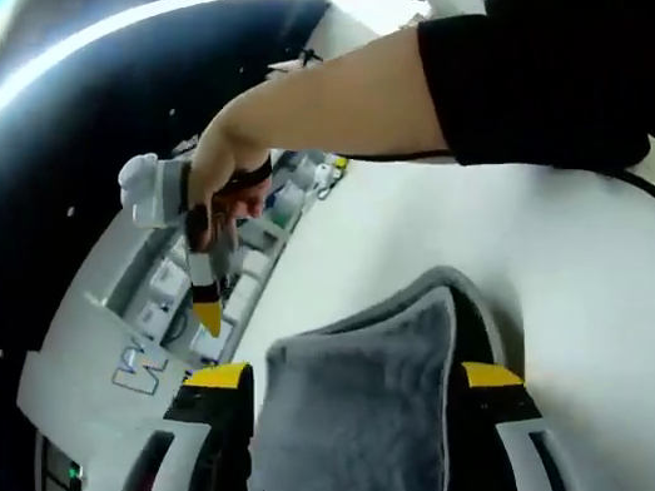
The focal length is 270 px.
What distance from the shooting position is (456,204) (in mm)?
220

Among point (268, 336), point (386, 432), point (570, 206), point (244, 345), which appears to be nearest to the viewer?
point (570, 206)

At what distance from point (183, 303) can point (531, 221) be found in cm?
284.3

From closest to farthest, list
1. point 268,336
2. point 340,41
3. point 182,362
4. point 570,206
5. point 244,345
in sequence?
1. point 570,206
2. point 268,336
3. point 244,345
4. point 182,362
5. point 340,41

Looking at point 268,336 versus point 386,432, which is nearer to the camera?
point 386,432

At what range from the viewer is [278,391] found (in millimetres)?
298

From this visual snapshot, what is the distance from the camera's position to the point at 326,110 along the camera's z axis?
16.7 cm

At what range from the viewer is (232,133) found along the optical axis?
20.4cm

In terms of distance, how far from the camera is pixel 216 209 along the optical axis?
0.258 metres

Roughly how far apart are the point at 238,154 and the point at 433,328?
20.7cm

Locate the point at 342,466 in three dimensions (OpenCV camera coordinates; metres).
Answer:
(0.007, 0.160, 0.143)

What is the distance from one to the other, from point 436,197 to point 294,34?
17.946 feet

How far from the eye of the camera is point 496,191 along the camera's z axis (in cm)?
17.7

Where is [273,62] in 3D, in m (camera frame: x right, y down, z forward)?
(-1.083, -3.449, 4.085)

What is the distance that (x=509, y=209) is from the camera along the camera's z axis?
155mm

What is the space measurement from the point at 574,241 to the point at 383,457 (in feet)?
0.550

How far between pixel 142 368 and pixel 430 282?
281.8cm

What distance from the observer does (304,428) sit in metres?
0.209

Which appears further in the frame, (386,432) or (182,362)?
(182,362)

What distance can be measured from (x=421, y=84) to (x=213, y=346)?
2.414m

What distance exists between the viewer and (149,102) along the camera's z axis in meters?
2.061

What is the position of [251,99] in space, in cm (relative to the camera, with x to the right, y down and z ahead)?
(-6.4, -11.8, 18.7)

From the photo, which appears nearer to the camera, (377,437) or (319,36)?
(377,437)
